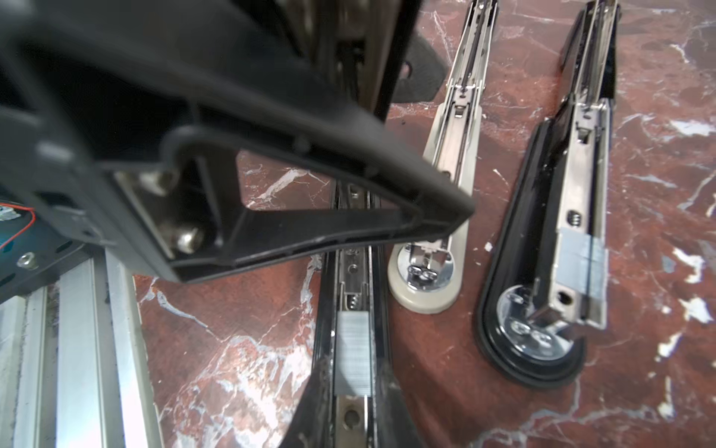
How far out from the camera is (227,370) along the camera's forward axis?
0.12 meters

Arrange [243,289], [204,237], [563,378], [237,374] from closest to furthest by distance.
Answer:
[204,237] < [563,378] < [237,374] < [243,289]

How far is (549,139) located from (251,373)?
0.21m

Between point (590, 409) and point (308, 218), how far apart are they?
12.8cm

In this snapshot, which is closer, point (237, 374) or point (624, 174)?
point (237, 374)

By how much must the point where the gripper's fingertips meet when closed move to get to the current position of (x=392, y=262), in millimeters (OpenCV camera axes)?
(23, -32, 35)

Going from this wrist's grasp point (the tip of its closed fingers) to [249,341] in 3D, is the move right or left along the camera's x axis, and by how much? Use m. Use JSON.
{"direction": "left", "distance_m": 0.050}

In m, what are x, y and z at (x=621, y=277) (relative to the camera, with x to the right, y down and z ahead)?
(0.131, 0.024, 0.121)

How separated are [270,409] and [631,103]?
11.49 inches

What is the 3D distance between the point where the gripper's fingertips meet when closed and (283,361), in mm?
44

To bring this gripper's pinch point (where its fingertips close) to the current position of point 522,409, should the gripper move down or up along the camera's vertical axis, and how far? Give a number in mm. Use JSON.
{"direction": "down", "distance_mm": 18}

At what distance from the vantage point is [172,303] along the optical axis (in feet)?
0.49

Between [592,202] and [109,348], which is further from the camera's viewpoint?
[109,348]

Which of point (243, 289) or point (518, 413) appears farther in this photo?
point (243, 289)

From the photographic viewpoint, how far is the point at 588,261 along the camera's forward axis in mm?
91

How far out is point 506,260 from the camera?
0.412 ft

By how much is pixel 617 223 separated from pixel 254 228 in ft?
0.60

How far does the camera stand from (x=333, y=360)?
82mm

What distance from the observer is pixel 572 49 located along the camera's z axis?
19.5 cm

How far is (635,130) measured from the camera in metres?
0.17

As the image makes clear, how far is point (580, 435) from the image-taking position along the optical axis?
0.10 meters

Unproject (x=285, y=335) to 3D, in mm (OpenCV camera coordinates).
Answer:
(-33, 53, 130)

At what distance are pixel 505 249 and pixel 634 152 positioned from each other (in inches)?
4.55

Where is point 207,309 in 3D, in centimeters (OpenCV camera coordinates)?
(-8.1, 4.5, 14.4)

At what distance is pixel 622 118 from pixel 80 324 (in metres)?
0.37

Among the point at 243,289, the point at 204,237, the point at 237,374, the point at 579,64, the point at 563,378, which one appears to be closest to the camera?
the point at 204,237

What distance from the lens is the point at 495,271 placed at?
0.12 meters
